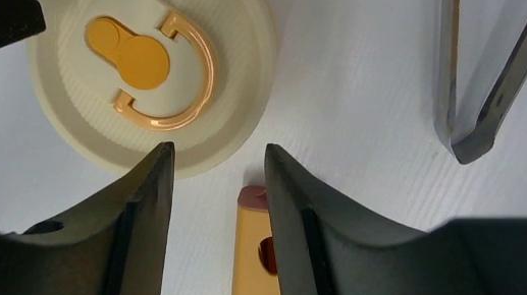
How much approach distance remains between the fingertips and the lid located at x=148, y=72? Answer: 1.7 in.
what sideways move puts the gripper in line with the lid located at x=148, y=72? Answer: Left: 1.2 in.
In this image, is the orange bar located at x=252, y=290 less than 2.8 in from the tips of the fingers? Reply YES or NO. Answer: NO.
